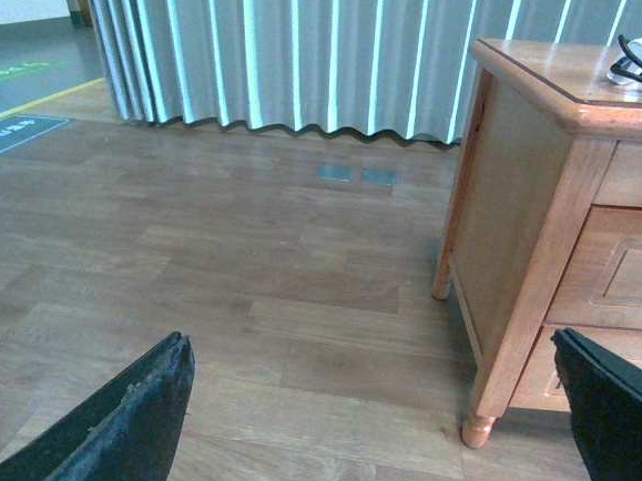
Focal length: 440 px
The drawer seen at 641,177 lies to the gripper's right.
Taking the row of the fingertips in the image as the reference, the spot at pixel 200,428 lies below it.
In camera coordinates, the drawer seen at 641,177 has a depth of 41 cm.
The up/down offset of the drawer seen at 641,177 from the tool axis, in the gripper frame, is 7 cm down.
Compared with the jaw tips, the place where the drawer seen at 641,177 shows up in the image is higher.
